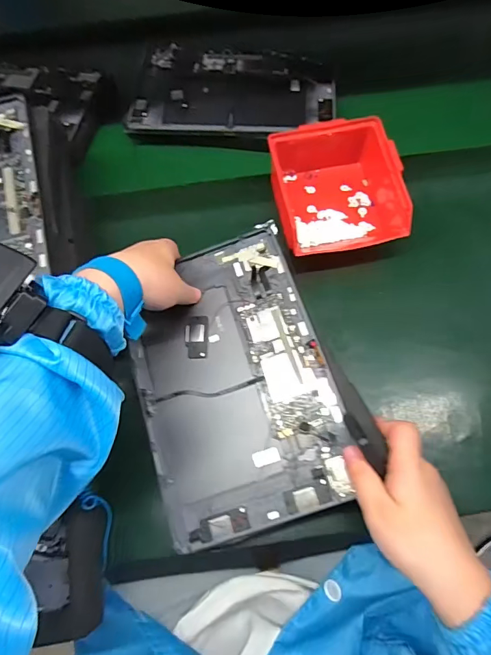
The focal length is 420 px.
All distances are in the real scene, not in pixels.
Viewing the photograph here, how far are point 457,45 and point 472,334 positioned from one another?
1.804ft

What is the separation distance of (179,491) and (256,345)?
0.462ft

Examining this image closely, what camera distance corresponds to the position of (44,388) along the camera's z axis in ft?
0.798

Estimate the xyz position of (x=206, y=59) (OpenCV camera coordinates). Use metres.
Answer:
(-0.052, -0.355, 0.553)

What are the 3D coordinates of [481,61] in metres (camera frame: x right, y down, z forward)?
(0.395, -0.445, 0.699)

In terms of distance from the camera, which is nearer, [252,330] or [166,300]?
[166,300]

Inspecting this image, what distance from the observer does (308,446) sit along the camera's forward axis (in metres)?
0.346

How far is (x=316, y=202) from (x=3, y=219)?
318 millimetres

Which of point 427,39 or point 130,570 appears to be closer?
point 130,570

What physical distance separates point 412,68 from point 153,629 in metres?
0.885

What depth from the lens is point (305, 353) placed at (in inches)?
14.54

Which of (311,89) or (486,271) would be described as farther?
(311,89)

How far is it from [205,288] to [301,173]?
0.192 metres

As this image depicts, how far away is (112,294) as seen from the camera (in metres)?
0.291

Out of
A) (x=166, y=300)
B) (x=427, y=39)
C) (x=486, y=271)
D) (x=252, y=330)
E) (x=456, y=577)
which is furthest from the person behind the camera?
(x=427, y=39)

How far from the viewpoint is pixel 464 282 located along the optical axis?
44.9 cm

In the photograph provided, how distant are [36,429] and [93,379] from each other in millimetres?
41

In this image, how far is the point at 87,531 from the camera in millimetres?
332

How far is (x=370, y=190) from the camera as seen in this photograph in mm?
477

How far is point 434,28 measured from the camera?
2.248 feet

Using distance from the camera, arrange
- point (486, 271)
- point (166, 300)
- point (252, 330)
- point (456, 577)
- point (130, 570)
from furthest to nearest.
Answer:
point (130, 570) > point (486, 271) > point (252, 330) > point (166, 300) > point (456, 577)

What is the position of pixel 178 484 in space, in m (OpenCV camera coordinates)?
(-0.057, 0.132, 0.353)

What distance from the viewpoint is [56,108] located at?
52.8 centimetres
